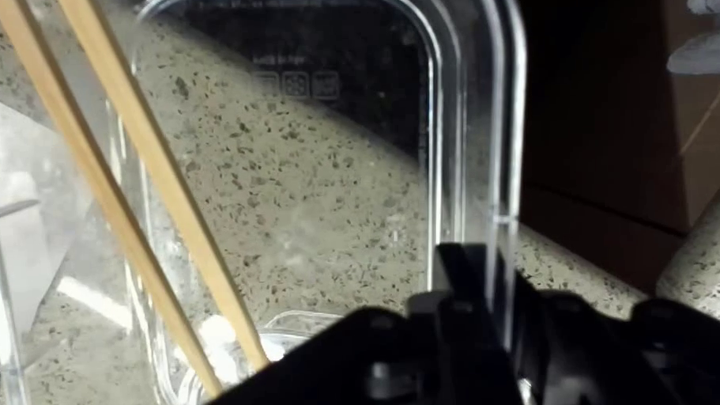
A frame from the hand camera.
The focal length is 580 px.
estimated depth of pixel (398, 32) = 329 millimetres.
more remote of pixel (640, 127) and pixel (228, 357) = Pixel (640, 127).
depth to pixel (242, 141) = 340 millimetres.
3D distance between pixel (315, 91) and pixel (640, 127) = 419 millimetres.
